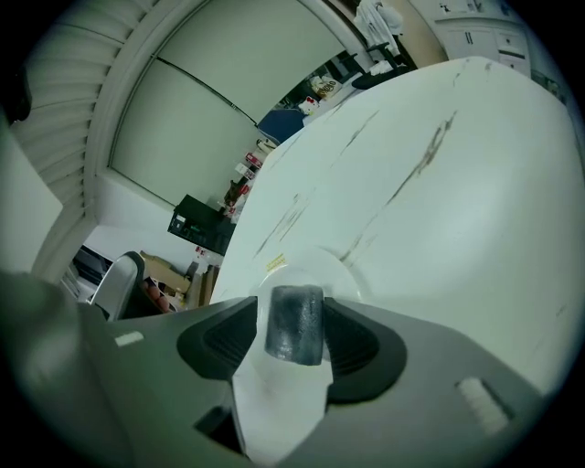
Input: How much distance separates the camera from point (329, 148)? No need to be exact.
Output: 0.23m, roughly.
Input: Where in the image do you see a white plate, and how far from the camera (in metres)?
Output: (342, 267), 0.12m
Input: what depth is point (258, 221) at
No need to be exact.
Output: The camera is 0.29m from point (258, 221).
